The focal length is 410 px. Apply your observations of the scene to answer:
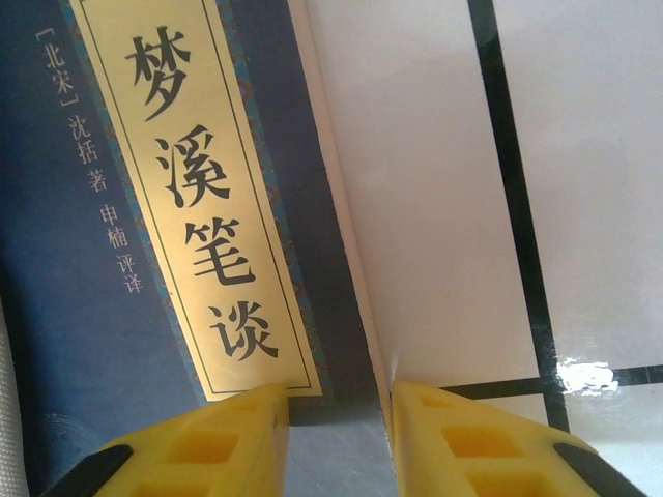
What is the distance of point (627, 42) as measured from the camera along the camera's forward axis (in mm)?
67

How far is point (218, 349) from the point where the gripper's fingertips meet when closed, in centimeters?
3.1

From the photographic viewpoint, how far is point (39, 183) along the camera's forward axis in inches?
3.73

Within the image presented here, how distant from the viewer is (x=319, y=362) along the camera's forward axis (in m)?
0.091

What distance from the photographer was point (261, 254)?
86mm

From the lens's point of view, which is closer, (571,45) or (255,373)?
(571,45)

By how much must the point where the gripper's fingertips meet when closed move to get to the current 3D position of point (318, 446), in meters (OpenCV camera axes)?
(-0.005, 0.012, 0.004)

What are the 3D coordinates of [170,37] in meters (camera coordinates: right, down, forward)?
(-0.031, -0.042, 0.079)

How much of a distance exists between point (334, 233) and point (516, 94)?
0.042 meters

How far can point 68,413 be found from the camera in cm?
11.3

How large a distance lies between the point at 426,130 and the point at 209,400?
0.260 feet

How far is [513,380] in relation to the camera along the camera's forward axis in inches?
3.47

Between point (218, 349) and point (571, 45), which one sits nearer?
point (571, 45)

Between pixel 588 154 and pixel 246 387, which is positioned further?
pixel 246 387

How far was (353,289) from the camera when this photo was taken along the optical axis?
0.084m

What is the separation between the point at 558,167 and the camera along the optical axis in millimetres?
74

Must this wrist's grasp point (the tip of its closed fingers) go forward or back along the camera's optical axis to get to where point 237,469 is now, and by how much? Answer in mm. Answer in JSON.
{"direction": "back", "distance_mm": 35}

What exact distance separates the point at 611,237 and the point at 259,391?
0.074 metres

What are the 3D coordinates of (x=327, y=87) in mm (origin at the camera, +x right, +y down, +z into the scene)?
(-1, -33, 80)

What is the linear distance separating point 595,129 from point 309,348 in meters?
0.069

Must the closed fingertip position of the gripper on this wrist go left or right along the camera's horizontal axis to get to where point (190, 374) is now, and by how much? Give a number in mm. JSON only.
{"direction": "left", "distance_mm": 36}

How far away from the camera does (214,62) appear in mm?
78

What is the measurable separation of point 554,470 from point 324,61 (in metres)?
0.078

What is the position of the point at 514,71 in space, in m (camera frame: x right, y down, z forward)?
(0.032, -0.032, 0.072)
